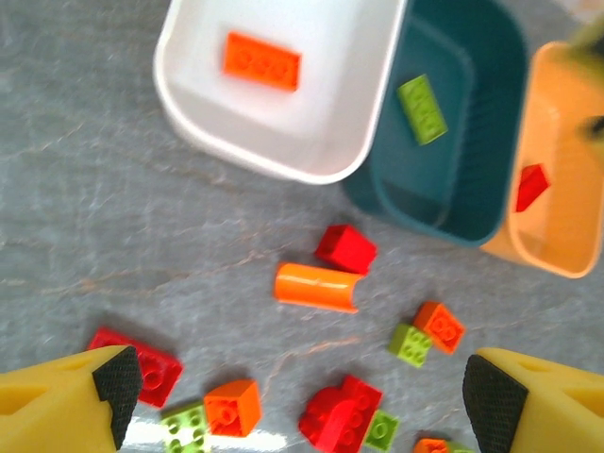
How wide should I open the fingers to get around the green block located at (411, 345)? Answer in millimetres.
Something like 39 millimetres.

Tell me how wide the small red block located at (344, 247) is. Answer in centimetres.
My estimate is 3.4 centimetres.

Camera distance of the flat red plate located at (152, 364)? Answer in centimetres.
25.9 centimetres.

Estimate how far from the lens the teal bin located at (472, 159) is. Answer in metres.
The depth is 0.401 metres.

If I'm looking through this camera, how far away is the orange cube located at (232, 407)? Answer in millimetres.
The depth is 280 millimetres.

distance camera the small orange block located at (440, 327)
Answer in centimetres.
The depth is 37.7 centimetres.

